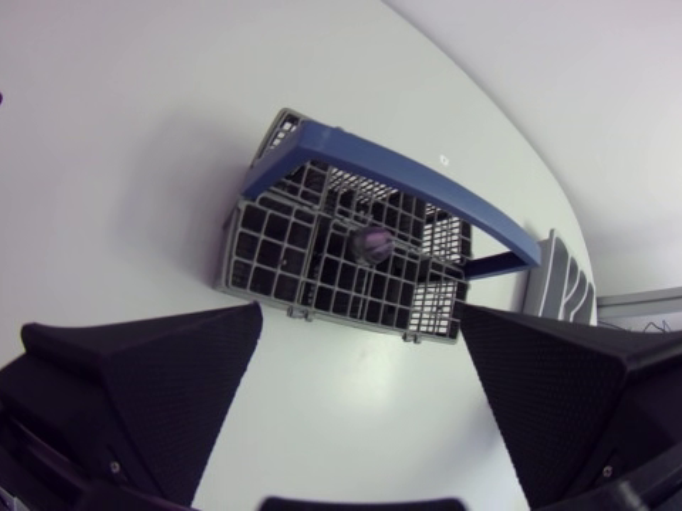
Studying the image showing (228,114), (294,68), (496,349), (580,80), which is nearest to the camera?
(496,349)

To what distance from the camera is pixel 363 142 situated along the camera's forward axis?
0.15 metres

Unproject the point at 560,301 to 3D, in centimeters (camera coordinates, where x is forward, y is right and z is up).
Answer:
(52.5, 43.0, -10.0)

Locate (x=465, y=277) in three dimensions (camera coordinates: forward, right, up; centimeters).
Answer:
(29.5, 12.0, -2.3)

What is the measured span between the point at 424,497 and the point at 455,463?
7.7cm

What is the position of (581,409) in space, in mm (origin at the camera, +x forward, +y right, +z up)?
(45, 46, -32)

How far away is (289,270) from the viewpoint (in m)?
0.22

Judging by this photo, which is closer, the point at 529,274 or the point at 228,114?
the point at 228,114

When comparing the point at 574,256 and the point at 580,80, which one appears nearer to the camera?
the point at 580,80

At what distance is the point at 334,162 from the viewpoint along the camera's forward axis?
0.14 metres

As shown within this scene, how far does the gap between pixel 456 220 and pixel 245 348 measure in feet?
0.88

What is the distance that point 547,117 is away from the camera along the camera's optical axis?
0.57 meters

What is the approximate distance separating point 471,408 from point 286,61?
22.94 inches

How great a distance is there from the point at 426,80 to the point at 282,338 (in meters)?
0.48

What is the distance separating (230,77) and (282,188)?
22.1cm

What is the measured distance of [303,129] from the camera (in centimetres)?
14.1

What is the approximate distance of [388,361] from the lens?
38.4 cm

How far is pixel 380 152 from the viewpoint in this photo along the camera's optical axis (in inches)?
5.89

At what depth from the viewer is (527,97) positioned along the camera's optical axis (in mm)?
557

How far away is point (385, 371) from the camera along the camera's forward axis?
381 millimetres

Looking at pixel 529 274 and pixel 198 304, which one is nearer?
pixel 198 304

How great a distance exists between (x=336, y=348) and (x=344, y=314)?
13.5cm

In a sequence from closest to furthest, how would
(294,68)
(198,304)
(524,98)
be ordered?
(198,304), (294,68), (524,98)
